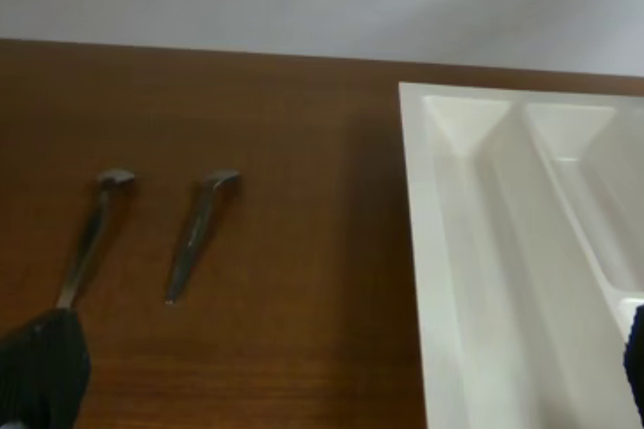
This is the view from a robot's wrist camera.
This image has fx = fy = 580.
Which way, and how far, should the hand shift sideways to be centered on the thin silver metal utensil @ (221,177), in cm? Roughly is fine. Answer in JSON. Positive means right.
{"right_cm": -10}
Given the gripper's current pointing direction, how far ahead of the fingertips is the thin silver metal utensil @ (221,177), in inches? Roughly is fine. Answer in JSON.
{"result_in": 11}
